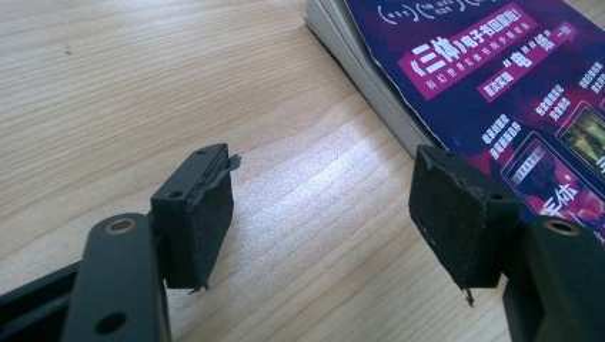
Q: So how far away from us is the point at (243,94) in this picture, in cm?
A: Roughly 14.4 centimeters.
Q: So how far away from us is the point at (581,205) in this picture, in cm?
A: Roughly 13.3 centimeters.
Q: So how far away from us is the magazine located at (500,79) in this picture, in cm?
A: Roughly 16.5 centimeters.
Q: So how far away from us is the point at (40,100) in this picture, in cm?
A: Roughly 12.7 centimeters.
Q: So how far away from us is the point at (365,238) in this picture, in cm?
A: Roughly 12.1 centimeters.
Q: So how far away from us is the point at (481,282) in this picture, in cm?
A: Roughly 7.6 centimeters.
